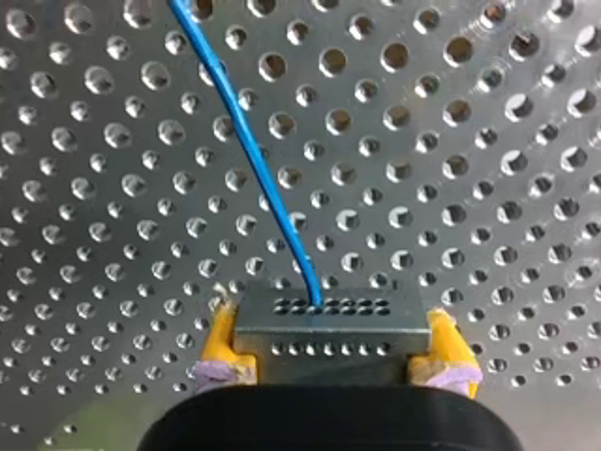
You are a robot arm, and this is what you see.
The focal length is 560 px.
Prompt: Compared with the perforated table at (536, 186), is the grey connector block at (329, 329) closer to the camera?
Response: yes

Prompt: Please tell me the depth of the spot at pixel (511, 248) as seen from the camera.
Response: around 21.7 centimetres

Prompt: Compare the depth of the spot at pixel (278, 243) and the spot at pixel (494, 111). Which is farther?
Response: the spot at pixel (278, 243)

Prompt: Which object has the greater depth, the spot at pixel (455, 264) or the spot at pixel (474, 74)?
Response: the spot at pixel (455, 264)

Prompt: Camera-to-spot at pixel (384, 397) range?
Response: around 8.2 centimetres

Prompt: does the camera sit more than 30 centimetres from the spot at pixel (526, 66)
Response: no

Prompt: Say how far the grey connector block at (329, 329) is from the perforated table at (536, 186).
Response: around 12.3 centimetres

